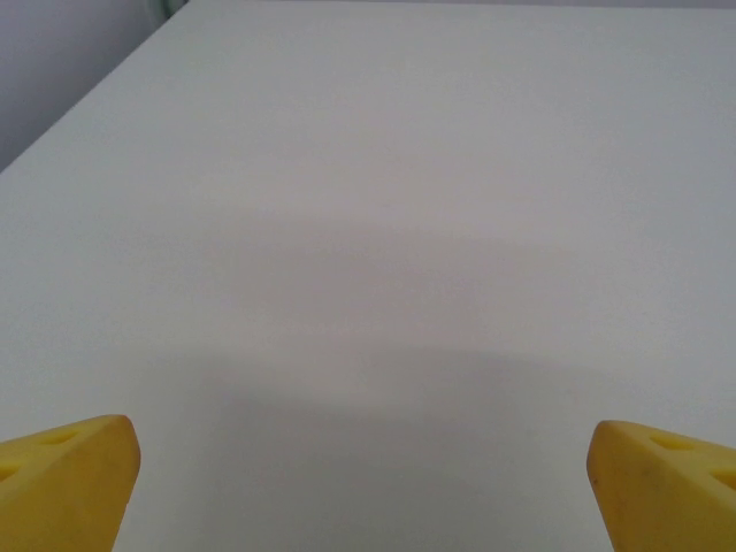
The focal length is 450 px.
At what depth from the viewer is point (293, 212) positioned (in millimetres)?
237

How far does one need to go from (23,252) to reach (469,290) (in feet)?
0.723

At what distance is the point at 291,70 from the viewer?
0.331 meters

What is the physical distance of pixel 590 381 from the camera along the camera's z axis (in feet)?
0.574

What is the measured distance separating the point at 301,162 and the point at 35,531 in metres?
0.223

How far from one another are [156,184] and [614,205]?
0.822 ft

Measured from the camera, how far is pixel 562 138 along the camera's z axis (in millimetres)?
273

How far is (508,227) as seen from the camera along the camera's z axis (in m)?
0.227

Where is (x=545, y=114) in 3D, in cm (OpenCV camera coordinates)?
(11.7, -10.4, 28.9)

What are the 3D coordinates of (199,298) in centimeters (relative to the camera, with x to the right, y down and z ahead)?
(-7.5, 1.0, 20.4)

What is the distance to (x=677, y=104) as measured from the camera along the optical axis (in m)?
0.294

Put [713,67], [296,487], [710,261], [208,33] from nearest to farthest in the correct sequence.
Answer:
[296,487], [710,261], [713,67], [208,33]

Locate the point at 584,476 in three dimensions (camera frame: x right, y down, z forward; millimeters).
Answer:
(76, 69, 153)

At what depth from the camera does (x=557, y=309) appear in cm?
19.6

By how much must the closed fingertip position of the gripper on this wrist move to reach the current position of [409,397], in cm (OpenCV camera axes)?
(1.6, 1.2, 8.0)

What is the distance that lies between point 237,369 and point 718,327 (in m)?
0.202

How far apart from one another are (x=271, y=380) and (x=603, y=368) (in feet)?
0.432

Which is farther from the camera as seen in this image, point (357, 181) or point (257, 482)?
point (357, 181)

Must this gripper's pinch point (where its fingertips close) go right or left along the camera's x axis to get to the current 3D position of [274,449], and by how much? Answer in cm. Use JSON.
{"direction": "left", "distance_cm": 3.4}

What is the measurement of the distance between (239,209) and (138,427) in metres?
0.118

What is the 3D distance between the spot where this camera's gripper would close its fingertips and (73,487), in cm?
5.4

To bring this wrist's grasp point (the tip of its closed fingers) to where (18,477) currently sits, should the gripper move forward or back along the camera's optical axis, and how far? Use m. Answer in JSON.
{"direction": "back", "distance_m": 0.026}

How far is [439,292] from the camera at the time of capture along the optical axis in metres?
0.203

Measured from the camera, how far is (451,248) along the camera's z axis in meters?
0.219

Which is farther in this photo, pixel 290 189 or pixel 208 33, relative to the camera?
pixel 208 33

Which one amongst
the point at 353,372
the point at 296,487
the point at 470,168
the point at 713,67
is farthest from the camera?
the point at 713,67
